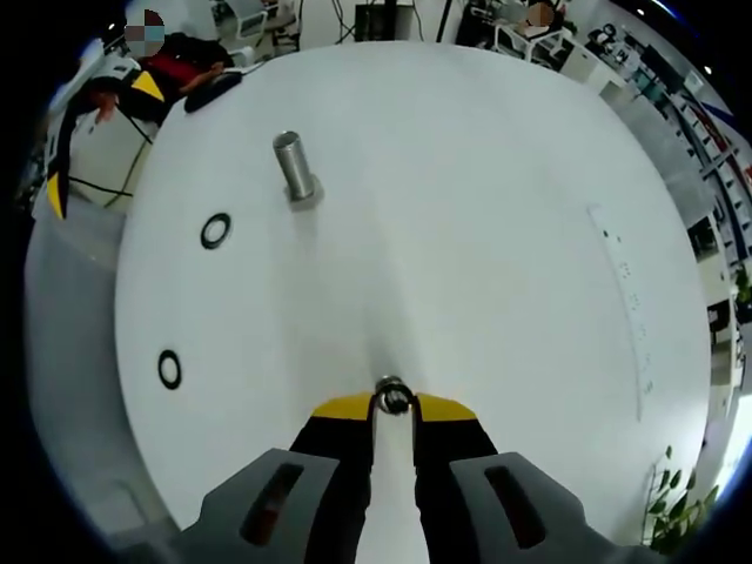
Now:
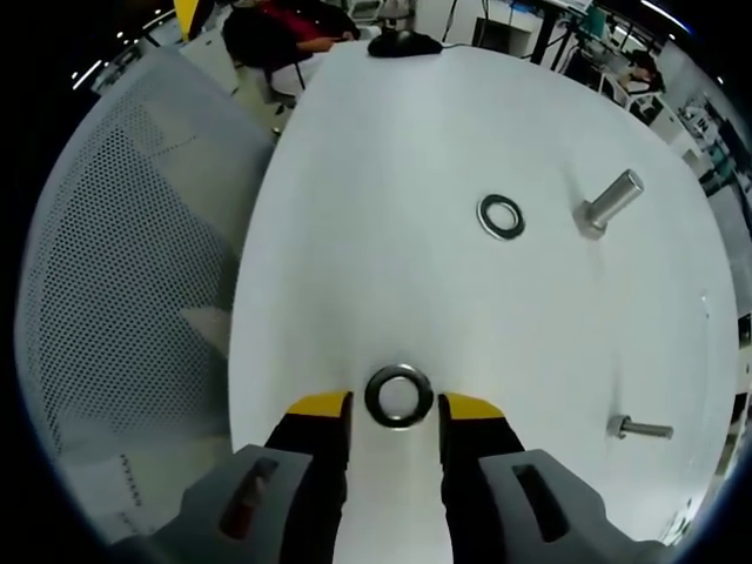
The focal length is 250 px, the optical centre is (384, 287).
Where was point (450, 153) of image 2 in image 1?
[198, 194]
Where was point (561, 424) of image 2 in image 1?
[272, 387]
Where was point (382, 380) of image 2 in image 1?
[162, 358]
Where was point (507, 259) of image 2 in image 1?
[214, 263]
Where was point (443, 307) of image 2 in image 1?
[180, 308]
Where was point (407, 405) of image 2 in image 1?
[173, 372]
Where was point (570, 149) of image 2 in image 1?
[320, 125]
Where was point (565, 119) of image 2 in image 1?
[340, 92]
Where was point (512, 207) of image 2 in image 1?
[226, 219]
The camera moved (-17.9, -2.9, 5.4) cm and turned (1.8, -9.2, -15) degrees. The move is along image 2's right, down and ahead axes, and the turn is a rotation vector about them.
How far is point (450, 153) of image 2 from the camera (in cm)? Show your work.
Same point in image 1: (198, 194)
Lens distortion: too large to triangulate
Depth ≈ 16.6 cm
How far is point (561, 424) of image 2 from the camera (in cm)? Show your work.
Same point in image 1: (272, 387)
Lens distortion: too large to triangulate
Depth ≈ 10.8 cm
